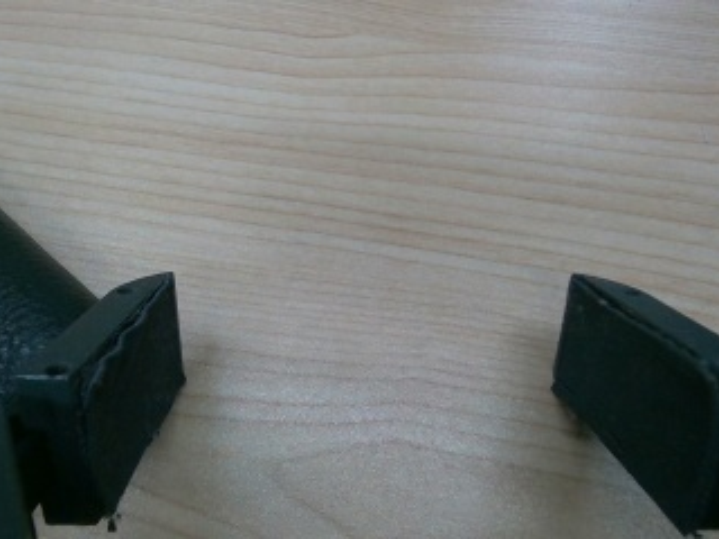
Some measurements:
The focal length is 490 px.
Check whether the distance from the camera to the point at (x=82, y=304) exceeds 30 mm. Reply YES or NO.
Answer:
YES
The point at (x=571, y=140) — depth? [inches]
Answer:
5.3
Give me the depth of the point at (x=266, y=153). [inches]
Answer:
5.1
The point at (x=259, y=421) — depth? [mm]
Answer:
95
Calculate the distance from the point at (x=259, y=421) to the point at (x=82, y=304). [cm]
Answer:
4.0
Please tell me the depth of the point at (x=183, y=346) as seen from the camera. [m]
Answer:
0.102
